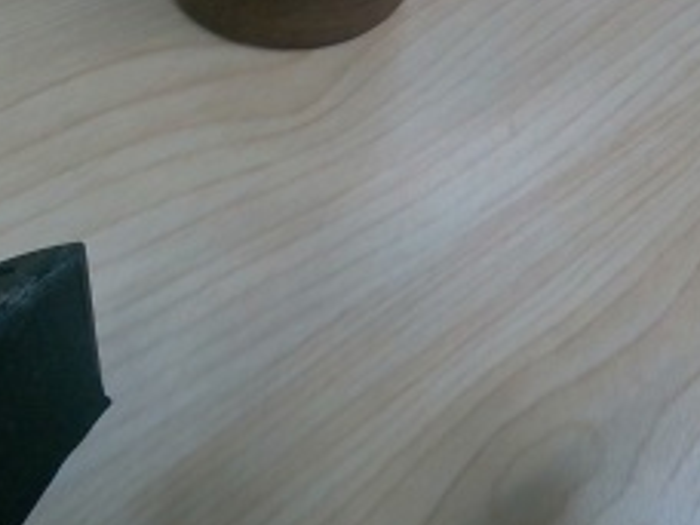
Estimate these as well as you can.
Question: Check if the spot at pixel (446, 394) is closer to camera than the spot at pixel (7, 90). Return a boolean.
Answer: true

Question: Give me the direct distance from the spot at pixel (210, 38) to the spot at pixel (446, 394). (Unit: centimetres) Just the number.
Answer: 11

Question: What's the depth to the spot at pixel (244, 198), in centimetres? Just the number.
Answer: 15

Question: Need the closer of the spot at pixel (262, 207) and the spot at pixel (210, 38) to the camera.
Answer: spot at pixel (262, 207)

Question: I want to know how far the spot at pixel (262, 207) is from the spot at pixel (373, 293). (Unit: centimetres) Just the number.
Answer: 3

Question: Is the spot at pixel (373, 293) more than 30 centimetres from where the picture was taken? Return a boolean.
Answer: false

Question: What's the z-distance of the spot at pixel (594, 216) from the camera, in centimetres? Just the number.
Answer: 15

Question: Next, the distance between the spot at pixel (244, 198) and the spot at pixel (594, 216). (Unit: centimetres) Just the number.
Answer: 8

